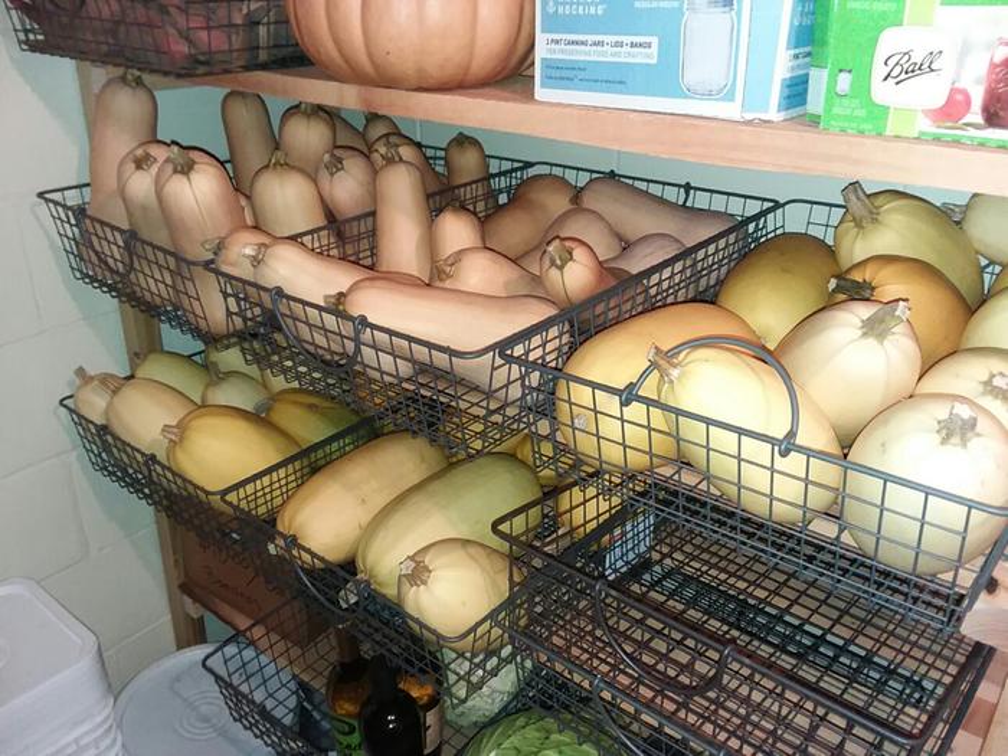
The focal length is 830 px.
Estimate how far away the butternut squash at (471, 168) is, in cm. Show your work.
Edges: (462, 132), (472, 211)
Actual size ≈ 11.2 cm
Size in the image = √((472 − 462)² + (211 − 132)²) = 80 px
Depth = focal length × actual size / size in the image = 830 × 11.2 / 80 = 116.2 cm
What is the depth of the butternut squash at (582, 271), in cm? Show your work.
Edges: (548, 241), (590, 297)
Actual size ≈ 6.7 cm
Size in the image = √((590 − 548)² + (297 − 241)²) = 70 px
Depth = focal length × actual size / size in the image = 830 × 6.7 / 70 = 79.4 cm
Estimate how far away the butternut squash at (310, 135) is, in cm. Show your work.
Edges: (312, 103), (312, 177)
Actual size ≈ 10.0 cm
Size in the image = 177 − 103 = 74 px
Depth = focal length × actual size / size in the image = 830 × 10.0 / 74 = 112.2 cm
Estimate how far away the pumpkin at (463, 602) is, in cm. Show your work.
Edges: (397, 592), (512, 592)
Actual size ≈ 11.5 cm
Size in the image = 512 − 397 = 115 px
Depth = focal length × actual size / size in the image = 830 × 11.5 / 115 = 83.0 cm
